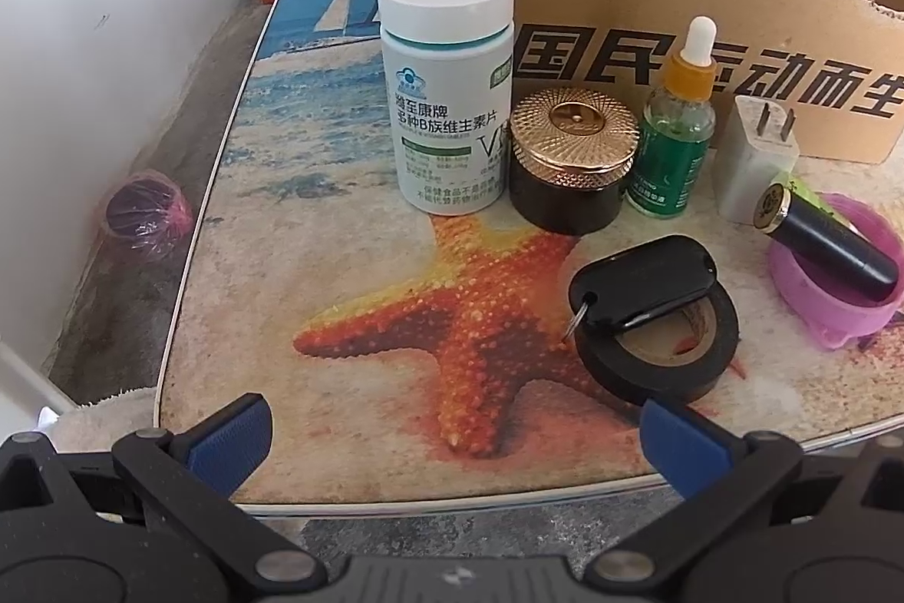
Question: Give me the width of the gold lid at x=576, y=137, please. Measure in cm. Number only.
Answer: 5.4

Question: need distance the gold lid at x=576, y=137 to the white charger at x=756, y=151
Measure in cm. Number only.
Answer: 8.3

